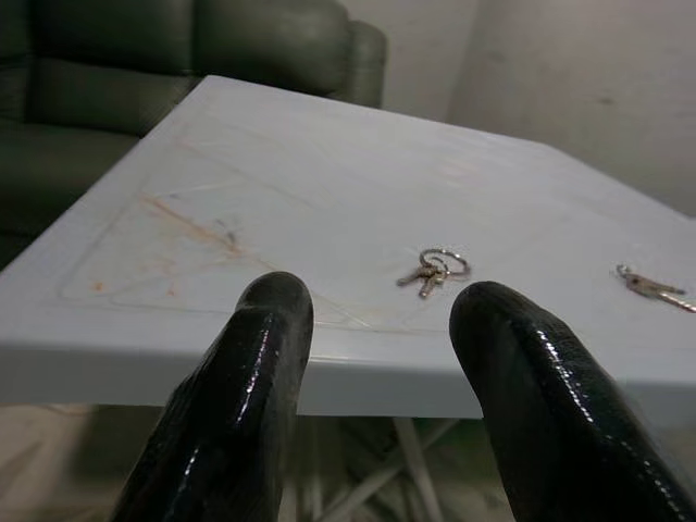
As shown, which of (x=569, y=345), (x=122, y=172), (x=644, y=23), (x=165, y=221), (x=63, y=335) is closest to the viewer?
(x=569, y=345)

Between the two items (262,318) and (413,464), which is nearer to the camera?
(262,318)

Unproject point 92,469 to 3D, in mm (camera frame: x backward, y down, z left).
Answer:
(-840, 410, 508)

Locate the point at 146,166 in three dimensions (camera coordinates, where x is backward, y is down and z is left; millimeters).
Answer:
(-402, -84, 192)

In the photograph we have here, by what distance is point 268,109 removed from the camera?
2.379 feet

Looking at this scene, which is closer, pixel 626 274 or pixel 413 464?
pixel 626 274

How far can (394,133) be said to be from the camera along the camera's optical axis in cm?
77.2

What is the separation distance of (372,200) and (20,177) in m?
0.93

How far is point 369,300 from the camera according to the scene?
289mm

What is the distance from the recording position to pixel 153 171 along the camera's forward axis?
1.306 ft

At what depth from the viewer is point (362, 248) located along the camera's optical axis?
35.3 centimetres

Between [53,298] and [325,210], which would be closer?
[53,298]

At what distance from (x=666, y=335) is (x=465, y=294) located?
1.042ft

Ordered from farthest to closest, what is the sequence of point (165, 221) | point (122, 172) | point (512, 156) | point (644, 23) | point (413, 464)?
point (644, 23), point (512, 156), point (413, 464), point (122, 172), point (165, 221)

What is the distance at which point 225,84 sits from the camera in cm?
79.4

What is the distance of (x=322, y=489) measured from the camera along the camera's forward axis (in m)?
0.87

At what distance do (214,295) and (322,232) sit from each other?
128mm

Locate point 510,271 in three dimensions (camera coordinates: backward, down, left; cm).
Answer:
(-37.2, 1.2, -13.2)

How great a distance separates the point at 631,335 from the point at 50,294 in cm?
37.5

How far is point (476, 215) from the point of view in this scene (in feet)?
1.58

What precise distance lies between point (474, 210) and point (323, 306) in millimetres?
282

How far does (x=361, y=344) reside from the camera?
0.25 metres

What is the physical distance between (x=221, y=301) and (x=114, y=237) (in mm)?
94
